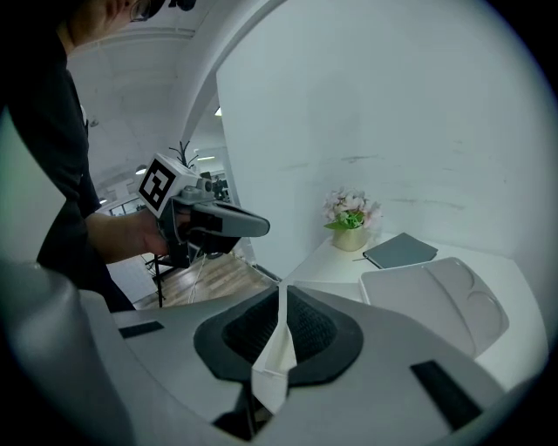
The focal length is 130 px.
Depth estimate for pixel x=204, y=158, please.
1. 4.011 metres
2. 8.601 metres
1
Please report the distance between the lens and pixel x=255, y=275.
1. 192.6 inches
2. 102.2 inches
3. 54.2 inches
3
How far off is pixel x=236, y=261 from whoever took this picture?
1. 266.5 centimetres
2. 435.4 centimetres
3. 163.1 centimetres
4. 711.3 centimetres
3
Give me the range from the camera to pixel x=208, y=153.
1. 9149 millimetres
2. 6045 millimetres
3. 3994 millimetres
3
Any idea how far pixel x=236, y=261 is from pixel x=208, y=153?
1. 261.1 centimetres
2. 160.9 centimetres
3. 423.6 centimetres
3
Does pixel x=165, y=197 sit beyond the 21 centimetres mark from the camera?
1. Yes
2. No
2
